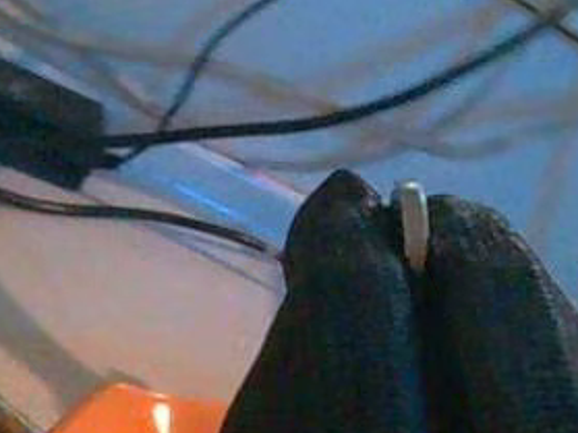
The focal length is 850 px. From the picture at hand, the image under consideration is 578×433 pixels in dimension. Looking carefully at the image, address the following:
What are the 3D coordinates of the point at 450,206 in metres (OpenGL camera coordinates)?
(0.017, 0.001, -0.088)

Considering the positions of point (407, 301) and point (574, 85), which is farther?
point (574, 85)

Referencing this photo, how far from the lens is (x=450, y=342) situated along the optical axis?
0.07 metres

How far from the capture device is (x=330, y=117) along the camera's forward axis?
0.40m

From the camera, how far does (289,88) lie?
47.2cm

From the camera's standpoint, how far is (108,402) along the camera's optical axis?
7.83 inches

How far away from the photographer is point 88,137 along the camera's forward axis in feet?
1.41

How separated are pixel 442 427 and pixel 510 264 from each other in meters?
0.02

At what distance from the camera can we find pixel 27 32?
1.445 feet

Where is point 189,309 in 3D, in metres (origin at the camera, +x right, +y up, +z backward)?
(-0.048, -0.045, -0.401)

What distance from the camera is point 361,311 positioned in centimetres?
7.0

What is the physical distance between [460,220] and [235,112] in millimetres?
400

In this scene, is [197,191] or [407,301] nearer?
[407,301]

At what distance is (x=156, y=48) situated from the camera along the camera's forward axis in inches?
17.89

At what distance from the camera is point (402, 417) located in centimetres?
6.2

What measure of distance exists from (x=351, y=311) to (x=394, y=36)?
40.8 cm

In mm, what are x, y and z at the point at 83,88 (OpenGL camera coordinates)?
(-114, 71, -461)

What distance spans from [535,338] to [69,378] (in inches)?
10.68

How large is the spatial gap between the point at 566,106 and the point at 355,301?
0.45 meters

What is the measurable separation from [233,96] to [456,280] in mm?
406
